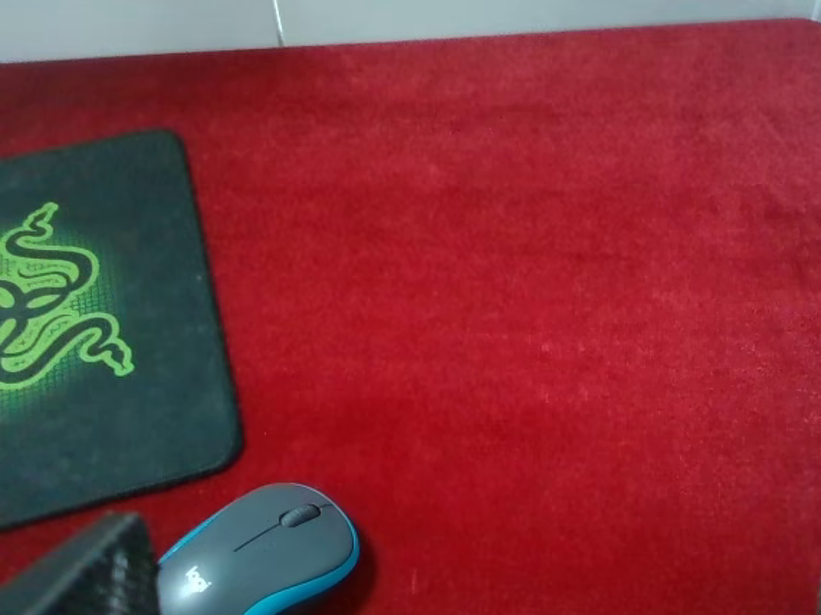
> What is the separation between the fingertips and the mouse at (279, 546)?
Roughly 0.254 meters.
